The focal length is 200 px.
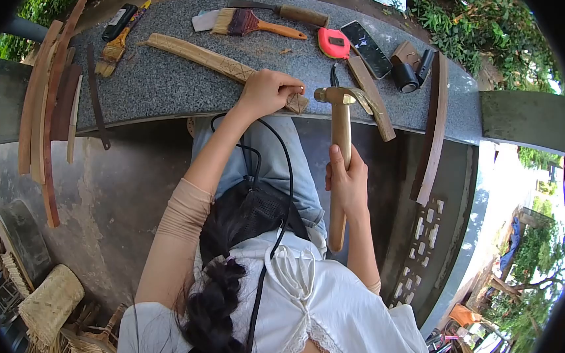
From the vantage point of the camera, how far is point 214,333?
5.27 inches

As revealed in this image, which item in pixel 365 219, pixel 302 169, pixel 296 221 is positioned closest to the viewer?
pixel 365 219

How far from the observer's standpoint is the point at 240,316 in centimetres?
16.5

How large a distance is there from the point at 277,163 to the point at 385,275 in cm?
137.4

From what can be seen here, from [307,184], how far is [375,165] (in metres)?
0.841

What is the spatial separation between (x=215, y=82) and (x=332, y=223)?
1.136 feet

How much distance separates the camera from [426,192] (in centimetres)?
43.2

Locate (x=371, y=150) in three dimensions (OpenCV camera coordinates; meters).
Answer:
(0.514, -0.155, 1.084)

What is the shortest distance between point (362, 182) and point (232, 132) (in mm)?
219

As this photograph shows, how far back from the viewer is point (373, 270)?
0.324m

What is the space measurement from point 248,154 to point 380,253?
1.266 metres

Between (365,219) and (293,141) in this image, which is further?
(293,141)

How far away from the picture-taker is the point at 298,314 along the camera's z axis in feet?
0.582

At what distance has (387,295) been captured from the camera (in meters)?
1.193

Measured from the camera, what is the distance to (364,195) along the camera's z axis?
0.310 metres

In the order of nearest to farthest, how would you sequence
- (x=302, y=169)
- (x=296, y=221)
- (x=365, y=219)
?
(x=365, y=219) → (x=296, y=221) → (x=302, y=169)

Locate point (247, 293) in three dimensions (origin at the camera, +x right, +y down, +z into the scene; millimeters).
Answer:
(-37, 127, 190)

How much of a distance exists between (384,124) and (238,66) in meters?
0.324

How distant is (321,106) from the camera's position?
1.252 ft

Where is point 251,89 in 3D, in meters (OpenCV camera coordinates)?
(-0.048, -0.139, 0.298)

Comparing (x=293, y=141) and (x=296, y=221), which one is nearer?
(x=296, y=221)

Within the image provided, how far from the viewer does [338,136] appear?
0.296 metres
